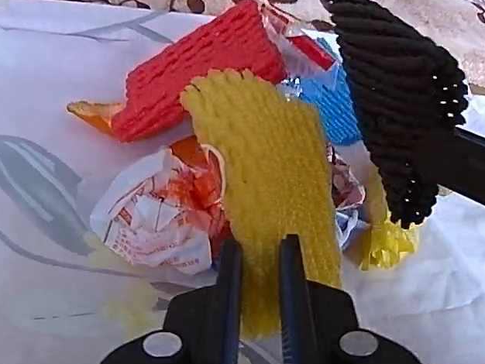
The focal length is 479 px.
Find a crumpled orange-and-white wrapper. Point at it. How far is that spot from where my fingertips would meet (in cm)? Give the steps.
Where the fingertips would meet: pixel (257, 255), depth ~ 13.1 cm
Crumpled orange-and-white wrapper: pixel (163, 201), depth ~ 19.5 cm
Forward = object depth - fingertip depth = 19.5 - 13.1 = 6.4 cm
Right of the fingertips ~ -3.9 cm
Down from the fingertips ~ -0.5 cm
Distance = sqrt(forward**2 + right**2 + down**2) = sqrt(6.4**2 + (-3.9)**2 + (-0.5)**2) = 7.5 cm
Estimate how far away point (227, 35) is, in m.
0.24
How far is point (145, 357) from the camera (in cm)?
7.4
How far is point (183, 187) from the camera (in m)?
0.20
